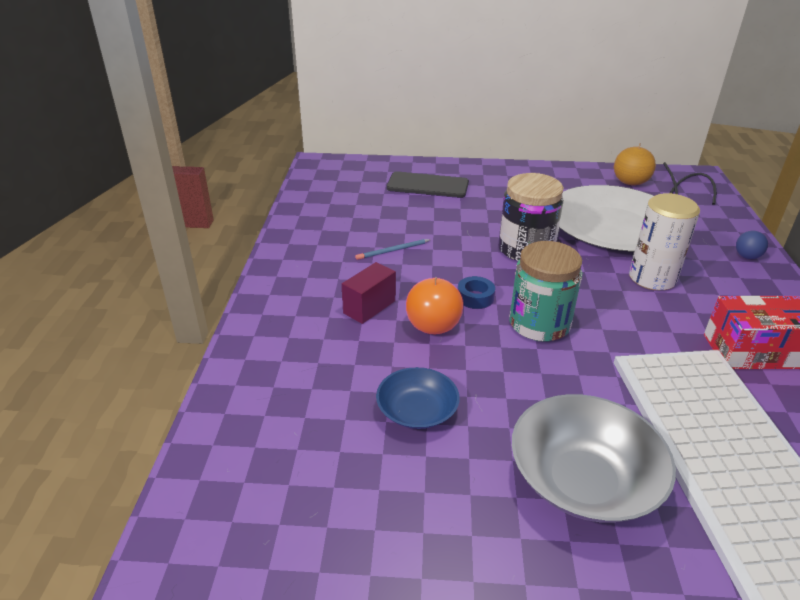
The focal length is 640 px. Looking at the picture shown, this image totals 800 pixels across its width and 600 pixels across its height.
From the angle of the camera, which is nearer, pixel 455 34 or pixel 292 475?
pixel 292 475

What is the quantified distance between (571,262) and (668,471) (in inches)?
10.44

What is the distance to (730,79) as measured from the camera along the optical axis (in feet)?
12.449

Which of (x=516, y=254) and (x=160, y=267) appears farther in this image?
(x=160, y=267)

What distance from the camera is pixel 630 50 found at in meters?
1.231

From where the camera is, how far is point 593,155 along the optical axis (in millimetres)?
1362

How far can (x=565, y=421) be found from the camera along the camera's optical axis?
0.676 meters

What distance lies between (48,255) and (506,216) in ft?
7.880

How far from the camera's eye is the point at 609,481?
24.96 inches

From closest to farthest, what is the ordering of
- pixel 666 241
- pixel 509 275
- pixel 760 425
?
pixel 760 425 → pixel 666 241 → pixel 509 275

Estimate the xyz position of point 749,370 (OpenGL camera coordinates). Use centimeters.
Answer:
(42.1, -8.5, -77.1)

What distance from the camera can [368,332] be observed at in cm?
82.3

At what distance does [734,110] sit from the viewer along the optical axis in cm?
388.1

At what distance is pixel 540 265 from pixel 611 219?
362 millimetres

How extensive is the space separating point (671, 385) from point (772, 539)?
19.5 cm

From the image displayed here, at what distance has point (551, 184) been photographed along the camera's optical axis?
3.017 ft

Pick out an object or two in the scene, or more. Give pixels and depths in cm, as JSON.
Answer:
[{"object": "block", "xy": [368, 292], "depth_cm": 81.6}, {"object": "plate", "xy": [604, 215], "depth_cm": 106.7}]

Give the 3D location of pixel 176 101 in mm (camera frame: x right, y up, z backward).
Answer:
(-1229, 1092, -3525)
